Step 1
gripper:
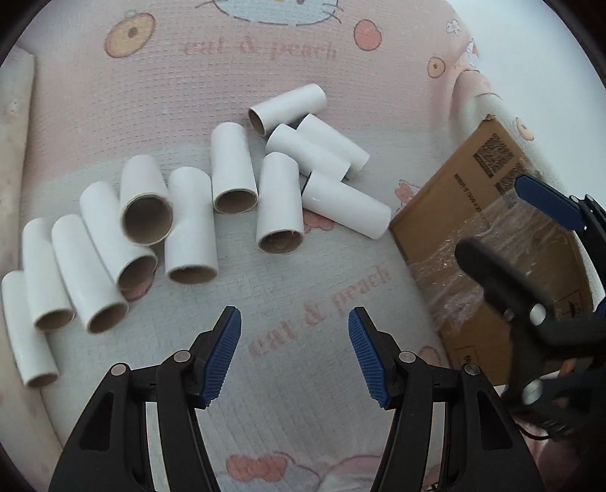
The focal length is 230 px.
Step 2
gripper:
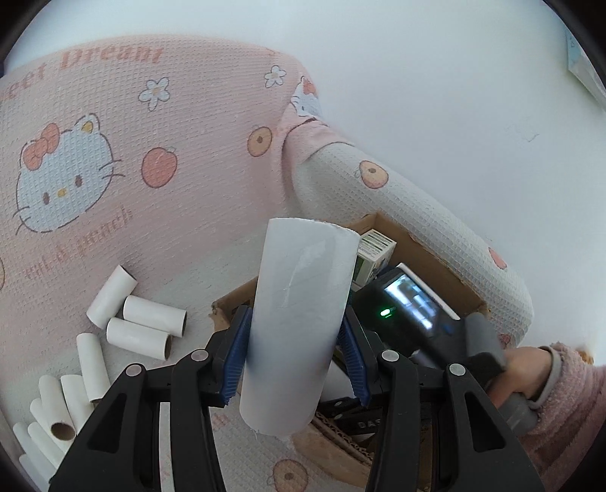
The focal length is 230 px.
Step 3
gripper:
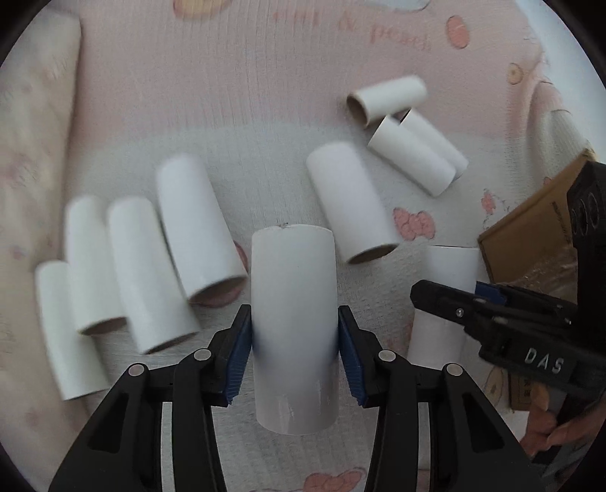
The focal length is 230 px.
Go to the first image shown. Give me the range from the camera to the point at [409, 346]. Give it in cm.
23.1

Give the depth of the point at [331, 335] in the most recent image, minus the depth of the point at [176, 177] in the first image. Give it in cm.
-10.4

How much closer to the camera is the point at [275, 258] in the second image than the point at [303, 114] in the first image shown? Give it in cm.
18.2

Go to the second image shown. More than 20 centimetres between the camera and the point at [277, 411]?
nope

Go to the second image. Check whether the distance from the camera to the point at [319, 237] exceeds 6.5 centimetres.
yep

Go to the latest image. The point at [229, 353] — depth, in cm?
7.6

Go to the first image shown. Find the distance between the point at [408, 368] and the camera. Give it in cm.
6.9

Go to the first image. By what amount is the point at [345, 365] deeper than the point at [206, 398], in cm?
14.8

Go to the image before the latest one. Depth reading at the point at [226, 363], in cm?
7.6

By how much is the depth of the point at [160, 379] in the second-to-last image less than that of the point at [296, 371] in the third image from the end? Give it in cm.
13.2

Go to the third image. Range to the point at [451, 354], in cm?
12.8

